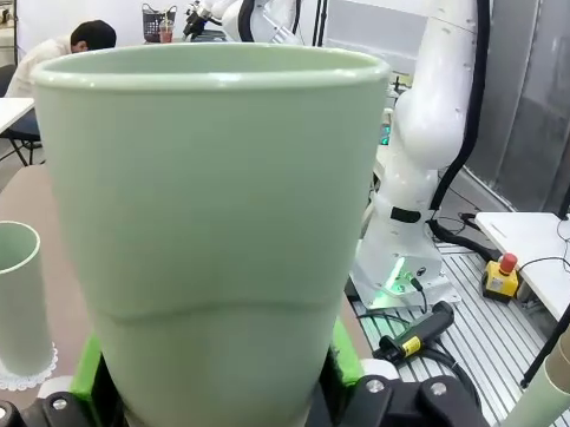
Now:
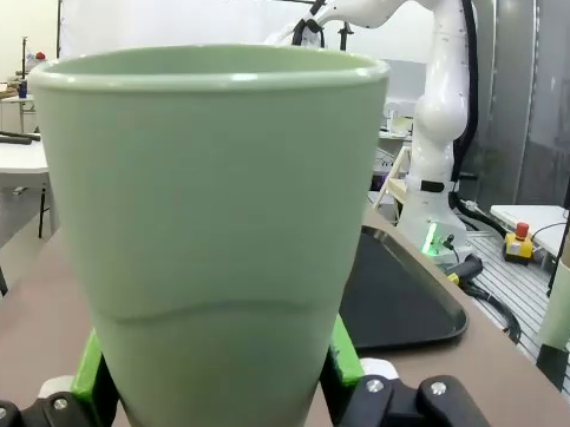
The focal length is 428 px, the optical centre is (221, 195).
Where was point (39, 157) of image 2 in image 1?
out of view
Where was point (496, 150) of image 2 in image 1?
[486, 105]
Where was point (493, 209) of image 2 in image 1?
[479, 218]
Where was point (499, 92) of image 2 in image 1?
[495, 44]
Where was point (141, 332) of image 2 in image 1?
on the gripper
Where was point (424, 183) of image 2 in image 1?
[395, 210]
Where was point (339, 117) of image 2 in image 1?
on the gripper
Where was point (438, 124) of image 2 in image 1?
[423, 143]
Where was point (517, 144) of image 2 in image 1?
[509, 103]
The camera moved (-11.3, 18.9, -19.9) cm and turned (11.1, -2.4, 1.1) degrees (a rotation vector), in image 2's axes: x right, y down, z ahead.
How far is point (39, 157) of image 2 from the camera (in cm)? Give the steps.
Same point in image 1: out of view, so can't triangulate
Estimated depth ≈ 119.9 cm
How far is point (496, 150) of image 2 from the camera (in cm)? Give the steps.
Same point in image 1: (486, 105)
Lens distortion: too large to triangulate
Estimated depth ≈ 307.6 cm
